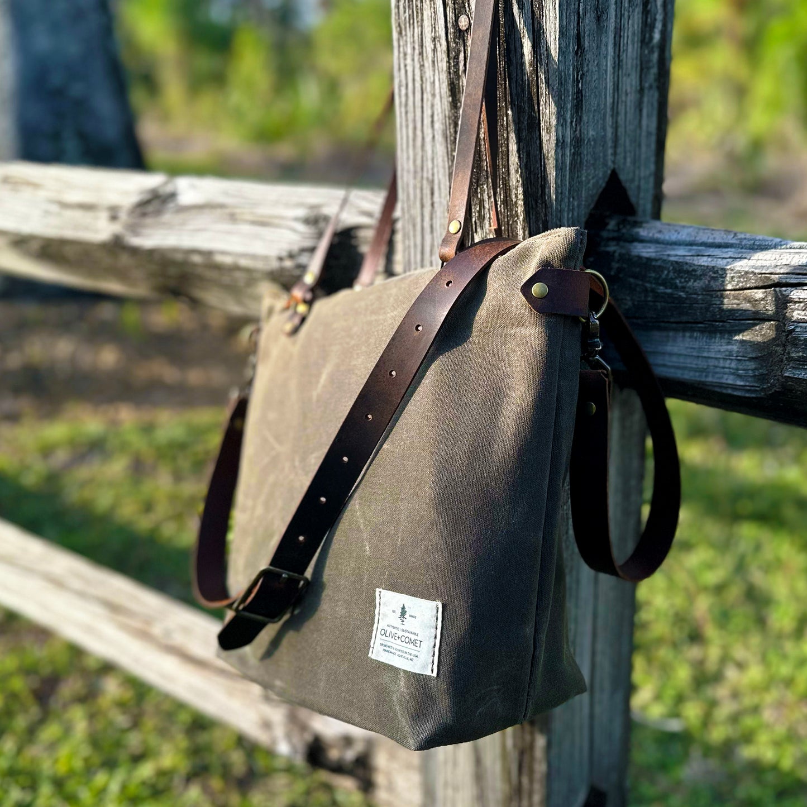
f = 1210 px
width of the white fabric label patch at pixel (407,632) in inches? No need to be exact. 2in.
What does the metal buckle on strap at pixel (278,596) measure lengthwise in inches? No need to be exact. 2in.
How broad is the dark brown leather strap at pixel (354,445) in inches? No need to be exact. 1in.
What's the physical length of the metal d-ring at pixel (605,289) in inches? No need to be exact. 1in.
